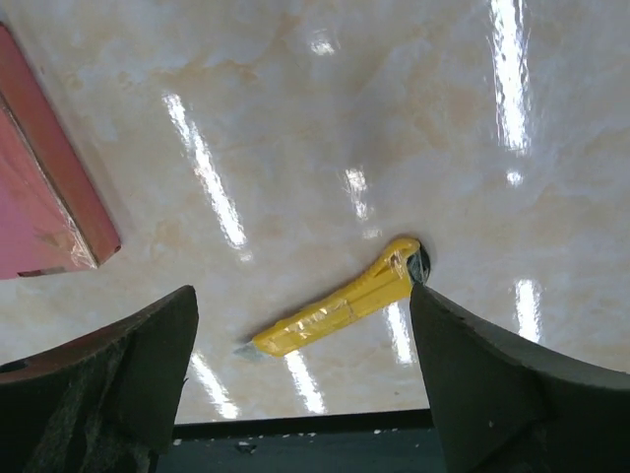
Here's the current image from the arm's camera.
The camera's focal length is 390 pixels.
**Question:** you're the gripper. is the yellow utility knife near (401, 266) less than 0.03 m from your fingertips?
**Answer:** no

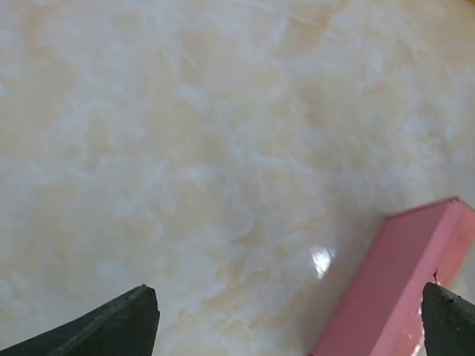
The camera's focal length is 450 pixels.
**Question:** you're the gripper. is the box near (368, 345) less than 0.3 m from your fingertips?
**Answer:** yes

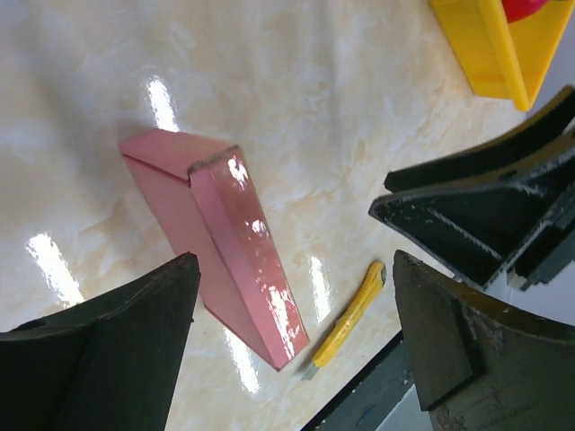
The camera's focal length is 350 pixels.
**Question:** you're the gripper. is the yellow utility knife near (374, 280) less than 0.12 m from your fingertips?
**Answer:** no

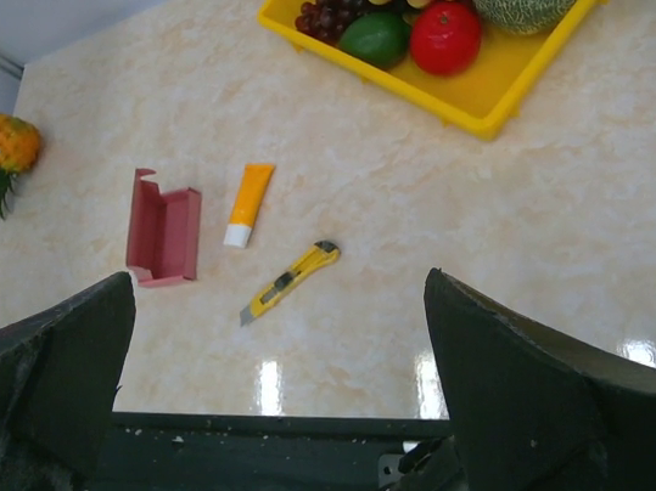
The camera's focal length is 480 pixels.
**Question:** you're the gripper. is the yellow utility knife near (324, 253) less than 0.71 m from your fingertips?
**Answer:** yes

